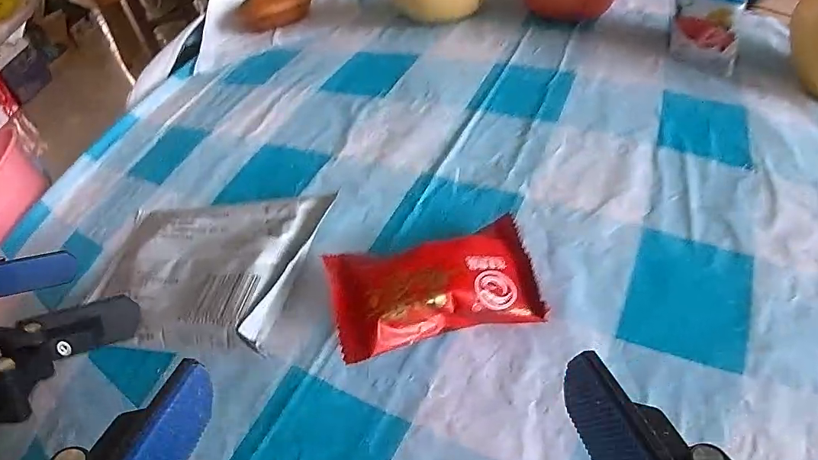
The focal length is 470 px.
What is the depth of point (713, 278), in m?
0.16
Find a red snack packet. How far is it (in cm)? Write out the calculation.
Pixel: (433, 288)
Endpoints: (332, 311), (532, 266)
Apparent span = sqrt((532 - 332)^2 + (311 - 266)^2) = 205 px
Physical span ≈ 7.5 cm
Depth = focal length * physical span / apparent span = 470 * 7.5 / 205 = 17.2 cm
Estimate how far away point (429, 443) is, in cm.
14.9
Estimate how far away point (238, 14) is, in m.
0.42
